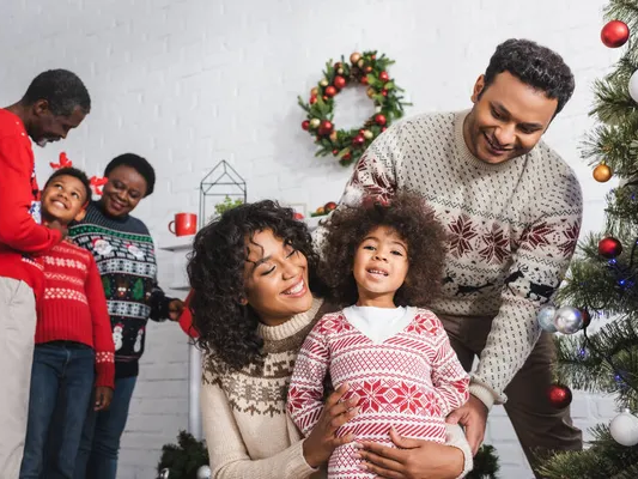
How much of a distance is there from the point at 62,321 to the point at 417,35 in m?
1.92

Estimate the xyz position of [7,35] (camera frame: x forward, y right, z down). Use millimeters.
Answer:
(4686, -1836, -1204)

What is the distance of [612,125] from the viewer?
5.33 ft

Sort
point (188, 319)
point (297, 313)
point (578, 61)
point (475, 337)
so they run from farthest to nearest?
point (578, 61)
point (188, 319)
point (475, 337)
point (297, 313)

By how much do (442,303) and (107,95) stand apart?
113 inches

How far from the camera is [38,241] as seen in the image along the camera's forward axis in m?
2.30

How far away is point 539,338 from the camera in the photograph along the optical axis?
2029mm

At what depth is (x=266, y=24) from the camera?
385cm

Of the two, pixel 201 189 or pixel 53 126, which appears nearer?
pixel 53 126

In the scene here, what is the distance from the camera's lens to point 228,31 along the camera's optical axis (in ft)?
13.0

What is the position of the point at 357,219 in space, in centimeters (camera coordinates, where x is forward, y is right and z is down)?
(160, 8, -4)

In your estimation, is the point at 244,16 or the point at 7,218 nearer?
the point at 7,218

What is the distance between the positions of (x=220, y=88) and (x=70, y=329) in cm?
183

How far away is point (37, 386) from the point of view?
7.88 ft

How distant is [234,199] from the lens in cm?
385

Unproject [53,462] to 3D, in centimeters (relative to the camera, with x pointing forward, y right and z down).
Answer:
(246, -82, 69)

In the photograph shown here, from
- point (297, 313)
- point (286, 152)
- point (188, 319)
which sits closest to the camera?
point (297, 313)

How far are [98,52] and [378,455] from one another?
3.54 m

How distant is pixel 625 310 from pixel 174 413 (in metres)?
2.67

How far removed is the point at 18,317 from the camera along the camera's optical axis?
2.31m

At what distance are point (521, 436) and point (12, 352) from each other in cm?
144

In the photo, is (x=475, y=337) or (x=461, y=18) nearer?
(x=475, y=337)

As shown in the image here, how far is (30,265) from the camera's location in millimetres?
2385
